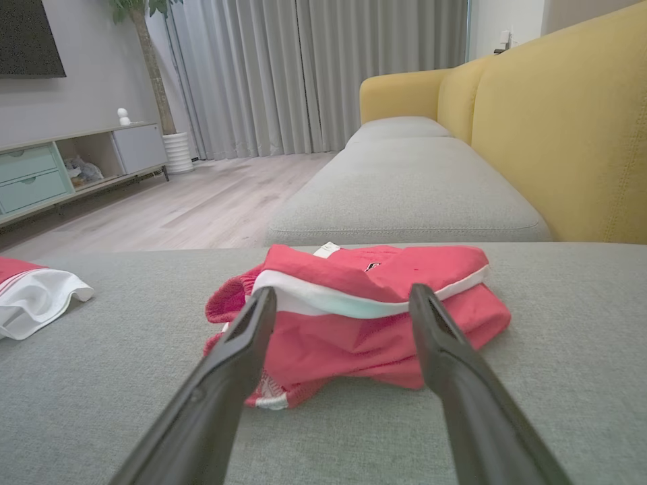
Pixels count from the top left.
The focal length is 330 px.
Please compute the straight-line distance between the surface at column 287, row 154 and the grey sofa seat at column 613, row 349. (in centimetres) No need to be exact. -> 380
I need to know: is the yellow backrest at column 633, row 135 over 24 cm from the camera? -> yes
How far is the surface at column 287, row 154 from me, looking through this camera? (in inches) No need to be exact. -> 150
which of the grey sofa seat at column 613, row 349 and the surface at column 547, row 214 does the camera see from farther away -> surface at column 547, row 214
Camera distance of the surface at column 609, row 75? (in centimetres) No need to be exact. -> 50
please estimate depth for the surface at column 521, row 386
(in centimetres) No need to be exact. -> 20
